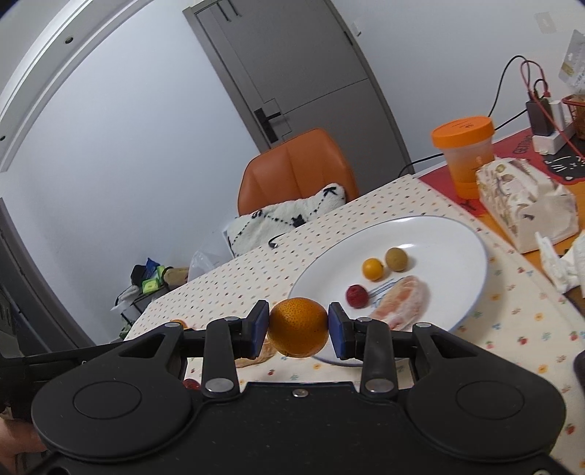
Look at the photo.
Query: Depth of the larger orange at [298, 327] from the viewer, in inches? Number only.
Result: 4.7
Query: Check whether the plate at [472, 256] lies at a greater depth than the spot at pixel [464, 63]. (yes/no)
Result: No.
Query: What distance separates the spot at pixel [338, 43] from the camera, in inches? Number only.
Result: 52.3
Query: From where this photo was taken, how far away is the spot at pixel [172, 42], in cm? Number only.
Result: 125.2
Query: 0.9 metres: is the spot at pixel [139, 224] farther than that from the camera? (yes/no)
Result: Yes.
